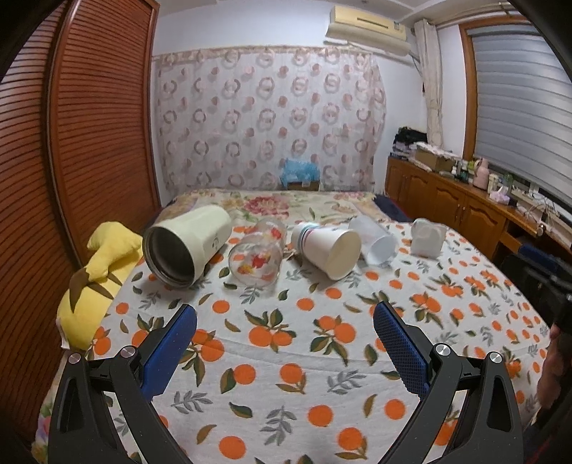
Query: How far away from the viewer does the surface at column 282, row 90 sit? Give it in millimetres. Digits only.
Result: 1719
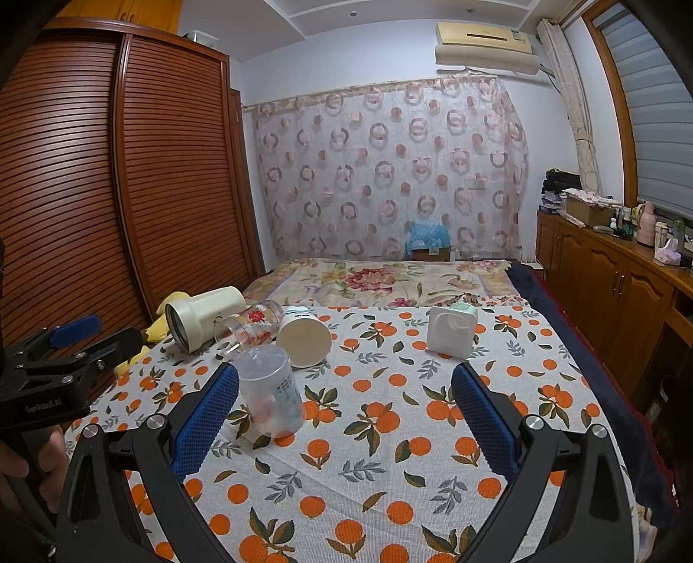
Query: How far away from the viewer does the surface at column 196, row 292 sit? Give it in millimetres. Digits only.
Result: 1072
